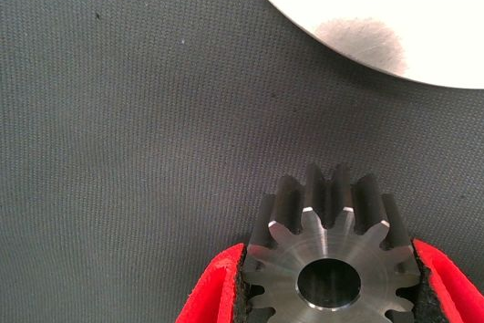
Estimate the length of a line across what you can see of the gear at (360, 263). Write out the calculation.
Real size ≈ 4.0 cm
Edges: (252, 237), (419, 278)
Apparent size = √((419 − 252)² + (278 − 237)²) = 172 px
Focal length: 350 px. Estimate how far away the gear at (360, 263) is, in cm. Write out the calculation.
Distance = focal length × real size / apparent size = 350 × 4.0 / 172 = 8.1 cm
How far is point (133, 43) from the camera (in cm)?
8.8
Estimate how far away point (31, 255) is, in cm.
12.1
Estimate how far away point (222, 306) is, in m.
0.070
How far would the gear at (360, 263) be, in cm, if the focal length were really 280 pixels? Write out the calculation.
Distance = focal length × real size / apparent size = 280 × 4.0 / 172 = 6.5 cm
